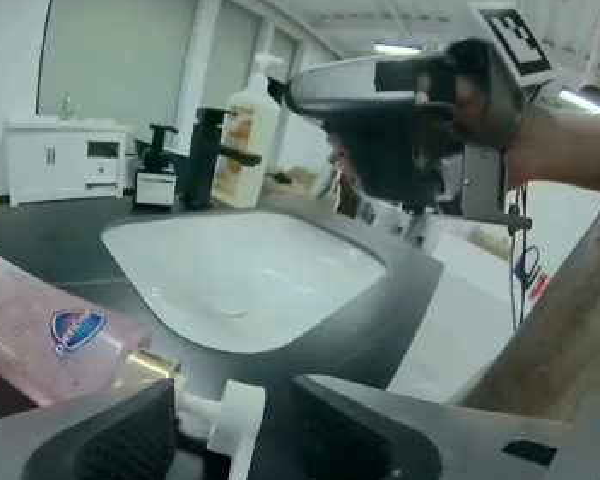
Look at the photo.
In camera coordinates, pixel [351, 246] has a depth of 0.542 metres.
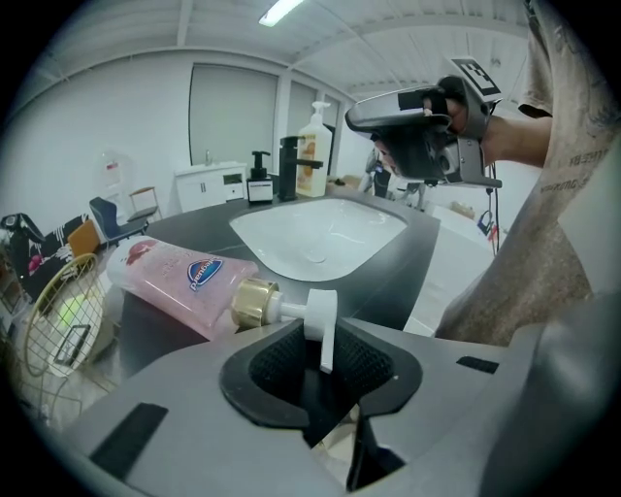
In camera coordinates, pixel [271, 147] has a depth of 2.629 metres.
